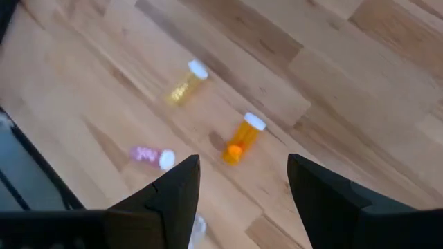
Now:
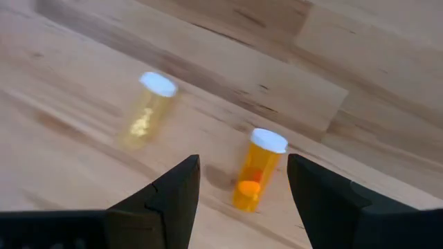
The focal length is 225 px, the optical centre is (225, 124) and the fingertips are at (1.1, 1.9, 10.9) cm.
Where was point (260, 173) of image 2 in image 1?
[243, 142]
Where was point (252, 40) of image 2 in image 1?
[263, 59]
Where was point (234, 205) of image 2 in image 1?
[223, 162]
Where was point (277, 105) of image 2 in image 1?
[266, 102]
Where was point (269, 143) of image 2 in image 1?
[254, 124]
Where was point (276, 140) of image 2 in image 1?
[259, 123]
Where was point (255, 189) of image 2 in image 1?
[238, 152]
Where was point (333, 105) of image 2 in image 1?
[301, 111]
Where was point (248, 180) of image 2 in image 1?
[235, 145]
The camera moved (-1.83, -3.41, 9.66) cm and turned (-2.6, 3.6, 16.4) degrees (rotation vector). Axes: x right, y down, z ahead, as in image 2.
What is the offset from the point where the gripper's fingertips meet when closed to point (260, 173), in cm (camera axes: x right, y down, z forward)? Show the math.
In image 1: (243, 142)
Lens distortion: small
With the camera's turn undone = (243, 142) rotated by (2.6, -3.6, -16.4) degrees = (232, 128)
Disparity in y = 128 - 173 = -45 px
Pixels from centre = 128 - 124 = 4 px
Depth = (focal length * move down - pixels from centre * move ahead) / disparity = (225 * (-3.41) - 4 * 9.66) / (-45) = (-767.25 - 38.64) / (-45) = -805.89 / (-45) = 17.9 cm
Right of the camera = (x - centre x) * depth / focal length = (260 - 225) * 17.9 / 225 = 2.8 cm
Down from the camera = (y - centre y) * depth / focal length = (173 - 124) * 17.9 / 225 = 3.9 cm
Offset = (right, down, depth) - fingertips = (2.8, 3.9, 17.9) - (1.1, 1.9, 10.9) = (1.7, 2.0, 7.0) cm
Would closing now pinch that exact spot? no
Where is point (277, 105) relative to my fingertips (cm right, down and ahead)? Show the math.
In image 1: (266, 102)
Lens distortion: small
With the camera's turn undone = (266, 102) rotated by (2.6, -3.6, -16.4) degrees = (243, 83)
Disparity in x = 243 - 277 = -34 px
Pixels from centre = 243 - 225 = 18 px
Depth = (focal length * move right - pixels from centre * move ahead) / disparity = (225 * (-1.83) - 18 * 9.66) / (-34) = (-411.75 - 173.88) / (-34) = -585.63 / (-34) = 17.2 cm
Right of the camera = (x - centre x) * depth / focal length = (277 - 225) * 17.2 / 225 = 4.0 cm
Down from the camera = (y - centre y) * depth / focal length = (105 - 124) * 17.2 / 225 = -1.5 cm
Offset = (right, down, depth) - fingertips = (4.0, -1.5, 17.2) - (1.1, 1.9, 10.9) = (2.9, -3.4, 6.3) cm
Would closing now pinch that exact spot? no
